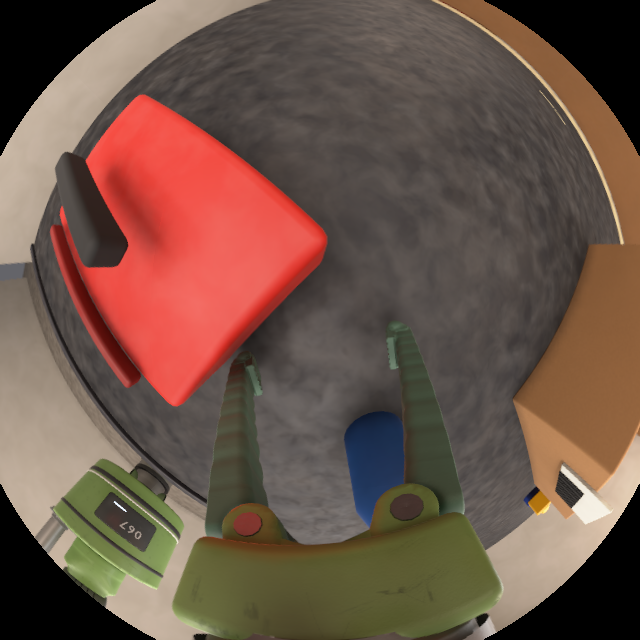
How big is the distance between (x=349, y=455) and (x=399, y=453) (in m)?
0.07

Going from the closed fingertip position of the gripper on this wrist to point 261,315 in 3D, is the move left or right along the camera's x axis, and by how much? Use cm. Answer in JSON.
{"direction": "left", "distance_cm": 4.3}

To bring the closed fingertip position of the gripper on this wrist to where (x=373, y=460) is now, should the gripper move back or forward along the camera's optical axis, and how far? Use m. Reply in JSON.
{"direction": "back", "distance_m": 0.041}

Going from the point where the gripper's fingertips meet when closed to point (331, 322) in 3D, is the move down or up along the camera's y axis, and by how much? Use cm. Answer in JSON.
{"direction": "up", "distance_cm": 3.4}

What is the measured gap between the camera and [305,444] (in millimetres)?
279

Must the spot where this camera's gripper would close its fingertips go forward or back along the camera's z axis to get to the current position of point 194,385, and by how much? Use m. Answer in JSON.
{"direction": "back", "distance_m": 0.094}

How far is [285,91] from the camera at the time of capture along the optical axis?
18.5 cm

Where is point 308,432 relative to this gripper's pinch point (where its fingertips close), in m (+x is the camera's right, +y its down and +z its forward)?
(-0.018, 0.121, 0.044)

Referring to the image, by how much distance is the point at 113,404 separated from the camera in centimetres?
27.0

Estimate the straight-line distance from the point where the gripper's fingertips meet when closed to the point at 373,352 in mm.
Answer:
68

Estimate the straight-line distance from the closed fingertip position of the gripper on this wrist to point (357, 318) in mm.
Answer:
59

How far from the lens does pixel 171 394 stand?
133 millimetres

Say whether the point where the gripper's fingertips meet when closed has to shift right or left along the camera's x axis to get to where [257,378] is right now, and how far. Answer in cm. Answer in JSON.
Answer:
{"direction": "left", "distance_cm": 6.1}

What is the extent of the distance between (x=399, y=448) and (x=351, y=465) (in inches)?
2.40

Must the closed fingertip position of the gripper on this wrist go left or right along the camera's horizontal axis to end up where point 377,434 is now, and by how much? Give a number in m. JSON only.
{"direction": "right", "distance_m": 0.066}

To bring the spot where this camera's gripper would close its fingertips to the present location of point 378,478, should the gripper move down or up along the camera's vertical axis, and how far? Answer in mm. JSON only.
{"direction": "down", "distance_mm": 116}

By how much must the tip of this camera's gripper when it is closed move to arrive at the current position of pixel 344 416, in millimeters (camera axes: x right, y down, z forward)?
(31, 93, 40)

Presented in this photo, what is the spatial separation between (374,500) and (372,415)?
125mm

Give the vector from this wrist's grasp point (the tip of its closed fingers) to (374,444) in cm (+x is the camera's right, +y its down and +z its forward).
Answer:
(6.0, 10.3, -2.0)

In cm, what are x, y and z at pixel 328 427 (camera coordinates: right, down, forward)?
(1.2, 14.9, 27.4)
